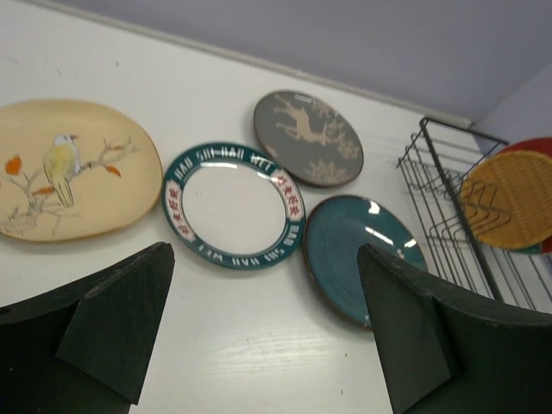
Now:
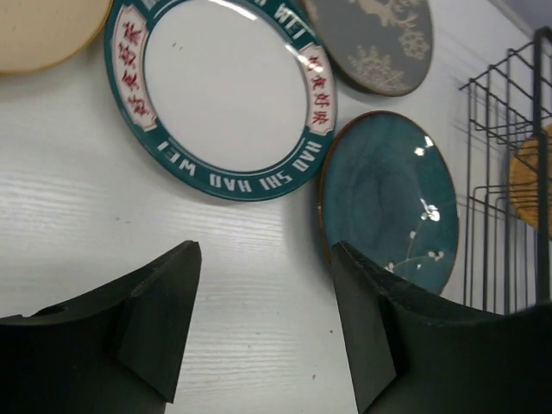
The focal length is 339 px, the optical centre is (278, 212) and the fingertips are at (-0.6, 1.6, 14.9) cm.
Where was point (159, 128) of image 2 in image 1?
[197, 239]
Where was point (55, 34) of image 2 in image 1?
[138, 204]
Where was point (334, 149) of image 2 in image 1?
[307, 227]
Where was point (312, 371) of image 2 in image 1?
[339, 387]
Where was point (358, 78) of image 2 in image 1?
[314, 181]
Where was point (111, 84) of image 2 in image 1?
[168, 221]
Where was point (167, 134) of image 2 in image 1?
[202, 241]
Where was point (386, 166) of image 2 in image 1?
[351, 229]
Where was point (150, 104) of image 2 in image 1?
[189, 227]
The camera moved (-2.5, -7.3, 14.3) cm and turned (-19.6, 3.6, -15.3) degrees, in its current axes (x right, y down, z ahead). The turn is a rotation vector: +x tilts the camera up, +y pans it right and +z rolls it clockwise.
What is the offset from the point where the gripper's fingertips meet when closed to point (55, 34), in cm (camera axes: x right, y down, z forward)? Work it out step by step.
In image 1: (138, 204)
Lens distortion: small
With the camera's turn undone = (138, 204) rotated by (19.6, -3.6, 15.3) degrees = (123, 35)
Parallax in x = 123 - 55 = 68 px
Pixels from centre = 123 - 278 = -155 px
Depth = (focal length * move right - pixels from centre * move ahead) / parallax = (339 * (-2.5) - (-155) * 14.3) / 68 = (-847.5 - (-2216.5)) / 68 = 1369 / 68 = 20.1 cm
Right of the camera ≈ -13.4 cm
Down from the camera ≈ -10.7 cm
Offset = (right, down, depth) - fingertips = (-13.4, -10.7, 20.1) - (-0.6, 1.6, 14.9) = (-12.8, -12.3, 5.2) cm
Would closing now pinch that exact spot? no
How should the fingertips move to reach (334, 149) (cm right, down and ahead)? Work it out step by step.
In image 1: (307, 227)
Lens distortion: small
With the camera's turn undone = (307, 227) rotated by (19.6, -3.6, 15.3) degrees = (297, 114)
Parallax in x = 297 - 334 = -37 px
Pixels from centre = 297 - 278 = 19 px
Depth = (focal length * move right - pixels from centre * move ahead) / parallax = (339 * (-2.5) - 19 * 14.3) / (-37) = (-847.5 - 271.7) / (-37) = -1119.2 / (-37) = 30.2 cm
Right of the camera = (x - centre x) * depth / focal length = (334 - 278) * 30.2 / 339 = 5.0 cm
Down from the camera = (y - centre y) * depth / focal length = (149 - 212) * 30.2 / 339 = -5.6 cm
Offset = (right, down, depth) - fingertips = (5.0, -5.6, 30.2) - (-0.6, 1.6, 14.9) = (5.6, -7.2, 15.3) cm
Would closing now pinch that exact spot? no
